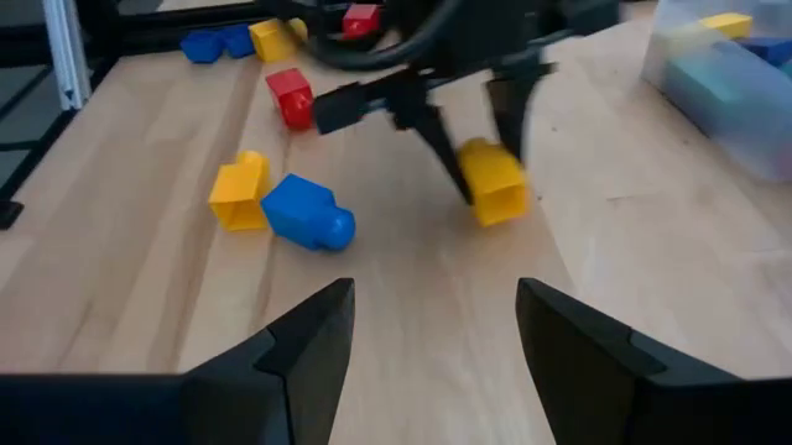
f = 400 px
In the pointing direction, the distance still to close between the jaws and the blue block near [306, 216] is 14.5 cm.
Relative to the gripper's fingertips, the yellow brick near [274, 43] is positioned 14.8 cm to the left, 8.7 cm up and 38.5 cm forward.
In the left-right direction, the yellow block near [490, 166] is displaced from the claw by 4.7 cm to the right.
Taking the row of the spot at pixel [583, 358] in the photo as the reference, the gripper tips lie above it.
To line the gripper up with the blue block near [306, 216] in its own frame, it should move 6.9 cm to the left and 2.9 cm down.
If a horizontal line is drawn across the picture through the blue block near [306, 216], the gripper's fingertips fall below it.
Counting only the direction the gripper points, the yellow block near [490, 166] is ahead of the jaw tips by 15.3 cm.
